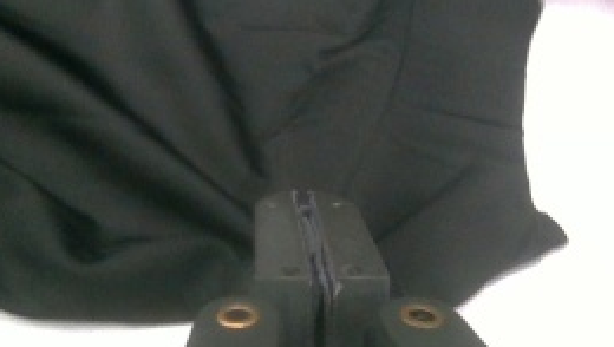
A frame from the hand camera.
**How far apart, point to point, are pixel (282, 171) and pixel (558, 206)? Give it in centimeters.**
~9.7 cm

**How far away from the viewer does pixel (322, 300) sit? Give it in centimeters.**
~7.7 cm

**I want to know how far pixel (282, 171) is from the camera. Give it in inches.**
~5.7 in

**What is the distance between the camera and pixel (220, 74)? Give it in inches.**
~6.4 in

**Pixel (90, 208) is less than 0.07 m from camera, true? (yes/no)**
No

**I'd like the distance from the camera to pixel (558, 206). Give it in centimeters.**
~17.9 cm

